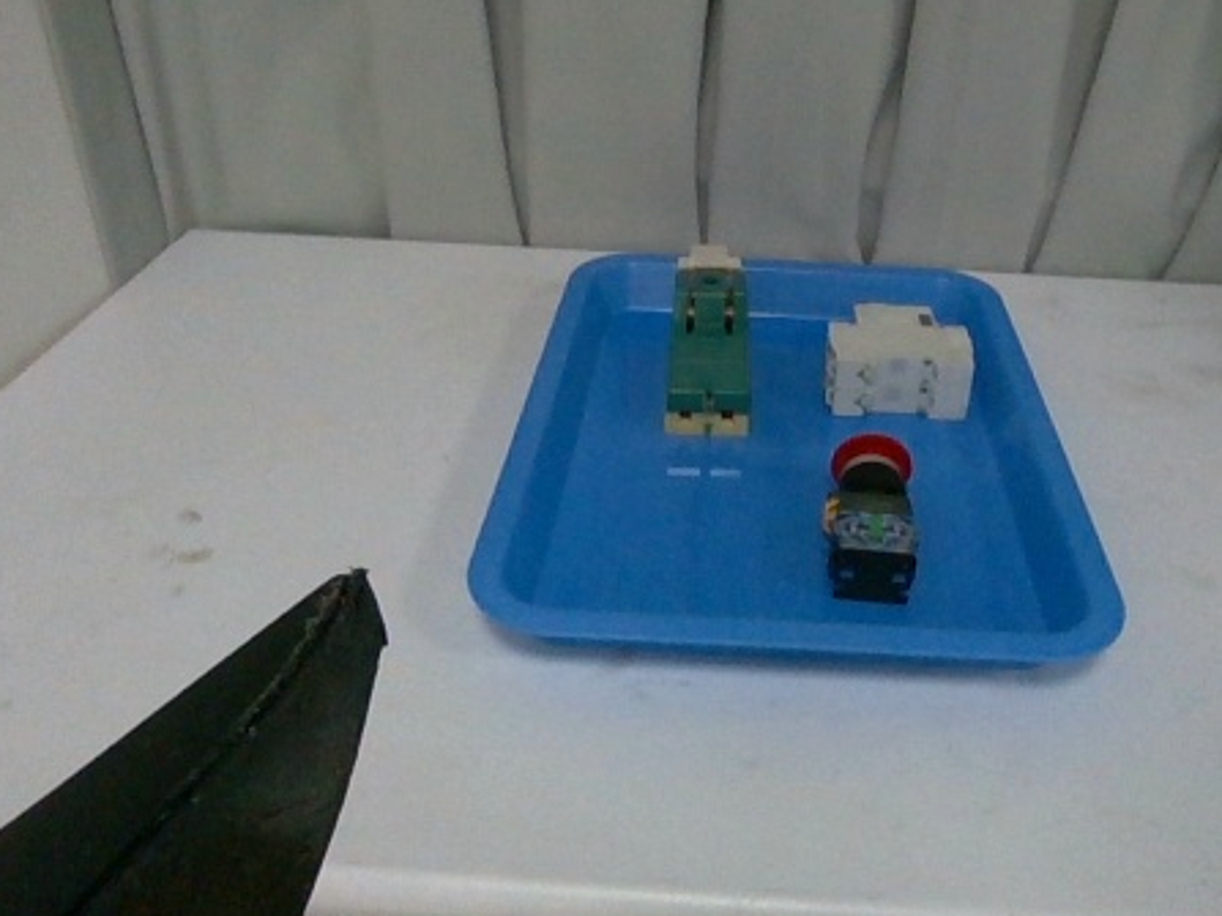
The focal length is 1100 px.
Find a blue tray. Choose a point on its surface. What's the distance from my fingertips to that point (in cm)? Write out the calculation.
Where the fingertips would meet: at (802, 585), depth: about 10.2 cm
Blue tray: at (643, 537), depth: about 49.6 cm
Ahead = object depth - fingertip depth = 49.6 - 10.2 = 39.4 cm
Right of the fingertips: about -3.7 cm
Down from the fingertips: about 6.1 cm
Straight-line distance = sqrt(ahead^2 + right^2 + down^2) = sqrt(39.4^2 + (-3.7)^2 + 6.1^2) = 40.0 cm
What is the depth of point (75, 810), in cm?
6.9
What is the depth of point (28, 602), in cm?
45.4
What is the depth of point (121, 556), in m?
0.479
